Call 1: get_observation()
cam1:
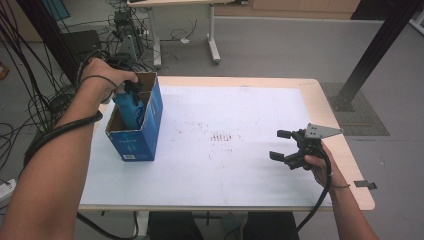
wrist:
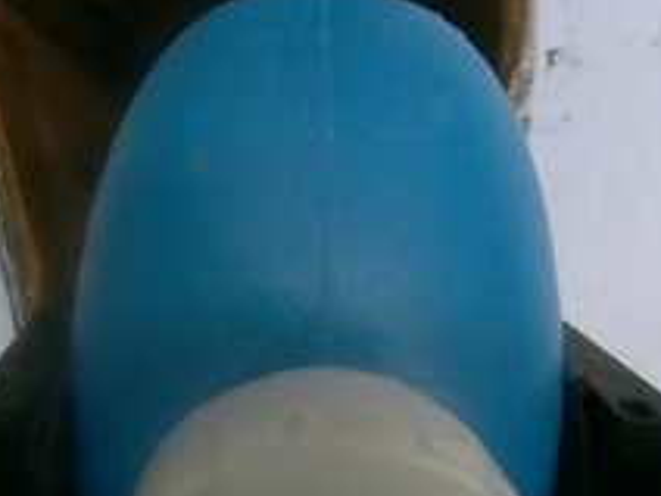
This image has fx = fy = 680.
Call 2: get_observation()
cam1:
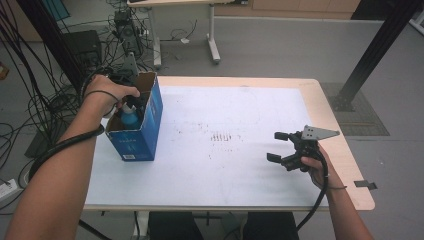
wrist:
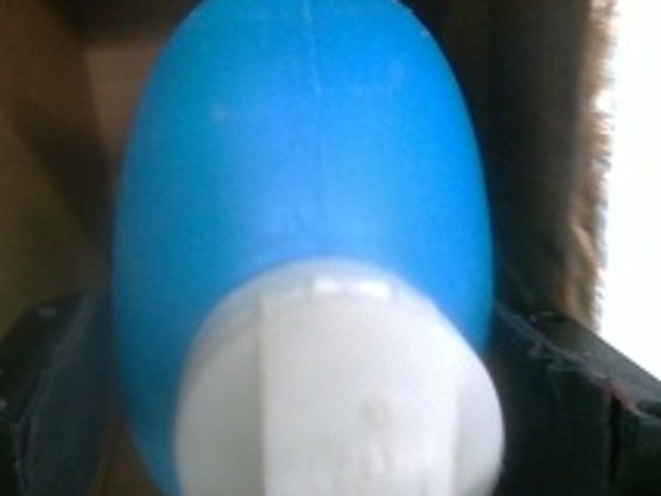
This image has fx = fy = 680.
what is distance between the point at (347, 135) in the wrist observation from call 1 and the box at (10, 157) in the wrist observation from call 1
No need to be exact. about 8 cm
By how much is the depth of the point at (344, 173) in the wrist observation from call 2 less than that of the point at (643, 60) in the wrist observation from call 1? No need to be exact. 22 cm
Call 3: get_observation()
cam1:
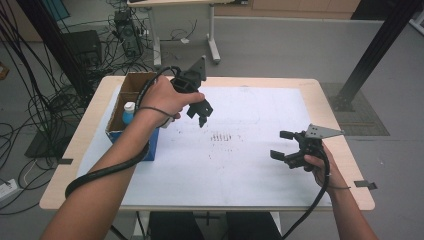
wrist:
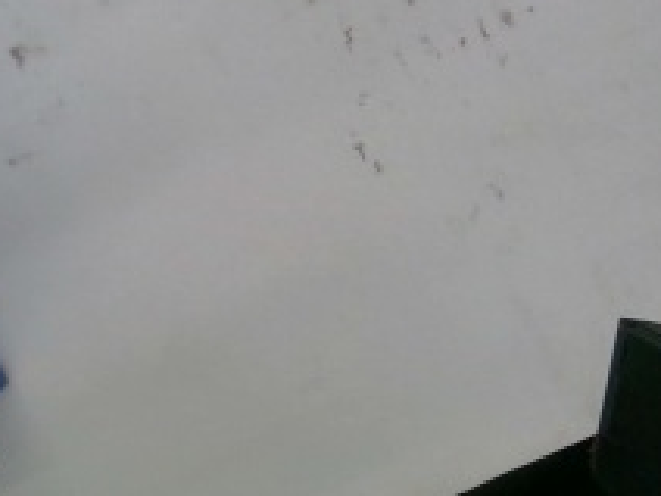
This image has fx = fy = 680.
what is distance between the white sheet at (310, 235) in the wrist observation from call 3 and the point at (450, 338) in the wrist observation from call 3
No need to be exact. about 8 cm
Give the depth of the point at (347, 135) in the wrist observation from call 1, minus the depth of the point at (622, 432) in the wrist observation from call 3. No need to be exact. -2 cm
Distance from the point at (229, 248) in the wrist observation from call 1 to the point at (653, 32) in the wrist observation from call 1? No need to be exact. about 27 cm
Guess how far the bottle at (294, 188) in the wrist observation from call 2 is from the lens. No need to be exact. about 7 cm
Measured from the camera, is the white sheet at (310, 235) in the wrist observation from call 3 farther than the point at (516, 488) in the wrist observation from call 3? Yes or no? no
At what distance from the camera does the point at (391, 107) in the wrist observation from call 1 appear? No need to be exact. about 8 cm
